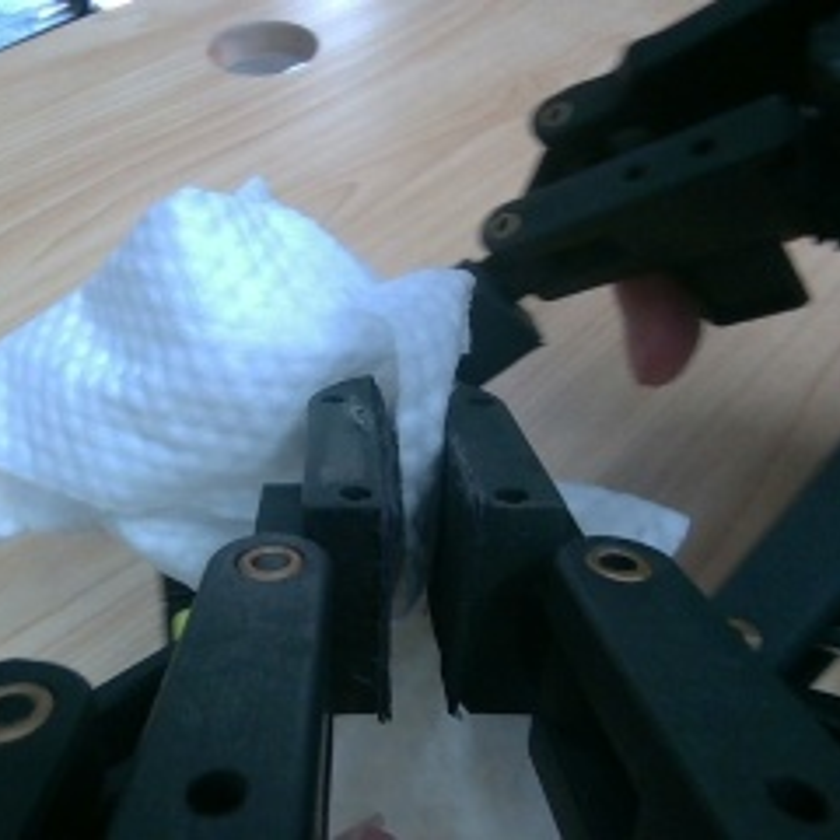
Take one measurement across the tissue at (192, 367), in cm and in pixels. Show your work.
Real size: about 5.4 cm
Endpoints: (152, 561), (228, 194)
Apparent size = sqrt((228 - 152)^2 + (561 - 194)^2) = 375 px
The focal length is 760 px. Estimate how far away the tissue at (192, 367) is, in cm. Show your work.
Depth = focal length * real size / apparent size = 760 * 5.4 / 375 = 10.9 cm
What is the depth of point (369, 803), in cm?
15.1
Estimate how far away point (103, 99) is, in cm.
31.7
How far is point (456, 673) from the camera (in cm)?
8.1
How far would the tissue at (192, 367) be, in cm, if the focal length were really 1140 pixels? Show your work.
Depth = focal length * real size / apparent size = 1140 * 5.4 / 375 = 16.4 cm
